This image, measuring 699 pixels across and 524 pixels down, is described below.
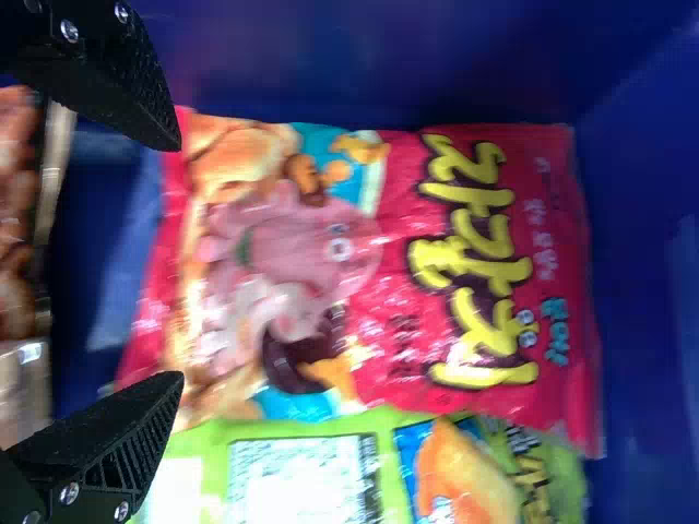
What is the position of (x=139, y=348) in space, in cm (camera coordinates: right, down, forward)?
(-10.2, 4.3, 20.3)

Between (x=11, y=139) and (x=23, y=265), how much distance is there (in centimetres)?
6.3

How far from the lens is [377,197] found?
7.89 inches

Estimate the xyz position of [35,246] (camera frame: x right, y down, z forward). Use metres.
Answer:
(-0.164, -0.007, 0.219)

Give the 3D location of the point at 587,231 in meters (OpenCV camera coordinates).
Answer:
(0.127, -0.015, 0.233)

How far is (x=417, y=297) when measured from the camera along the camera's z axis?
184mm

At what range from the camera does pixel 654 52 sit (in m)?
0.200

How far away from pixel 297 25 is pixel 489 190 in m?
0.116

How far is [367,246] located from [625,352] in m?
0.141

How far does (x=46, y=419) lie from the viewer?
19.6cm

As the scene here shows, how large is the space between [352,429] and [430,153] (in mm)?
138

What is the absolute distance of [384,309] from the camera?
0.183m

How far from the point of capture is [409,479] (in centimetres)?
19.3

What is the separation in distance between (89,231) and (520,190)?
0.769ft

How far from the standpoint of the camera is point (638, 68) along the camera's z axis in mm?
209

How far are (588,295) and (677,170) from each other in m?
0.069

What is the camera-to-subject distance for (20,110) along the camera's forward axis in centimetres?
21.4

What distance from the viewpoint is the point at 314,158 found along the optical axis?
8.30 inches
